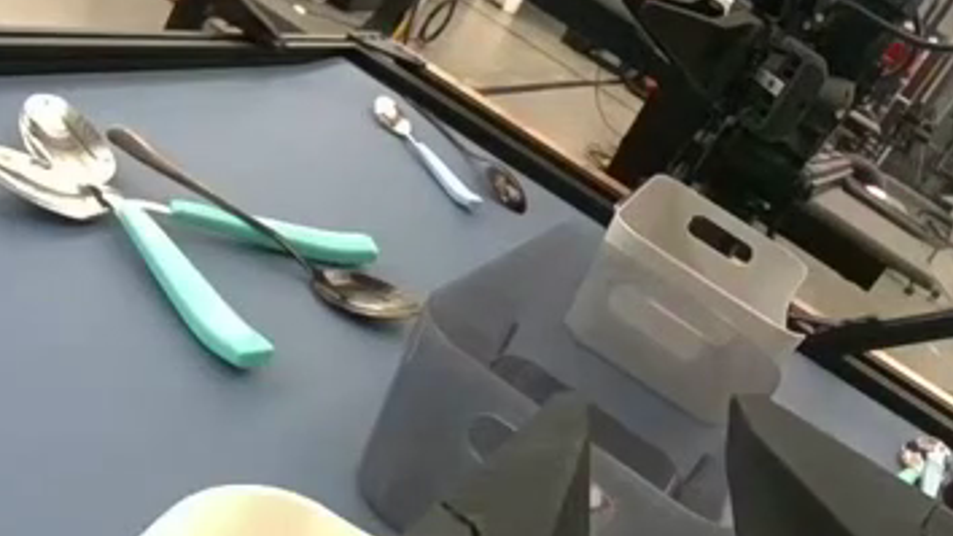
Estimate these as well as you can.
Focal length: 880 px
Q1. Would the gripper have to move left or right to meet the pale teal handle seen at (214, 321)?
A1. Pretty sure it's left.

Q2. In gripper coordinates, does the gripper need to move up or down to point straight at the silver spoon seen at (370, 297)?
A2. Shift down.

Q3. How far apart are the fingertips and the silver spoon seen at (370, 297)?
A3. Approximately 36.6 cm.

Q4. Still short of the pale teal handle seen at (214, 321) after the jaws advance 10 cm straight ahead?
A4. Yes

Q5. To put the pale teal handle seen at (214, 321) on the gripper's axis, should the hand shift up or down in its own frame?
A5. Move the gripper down.

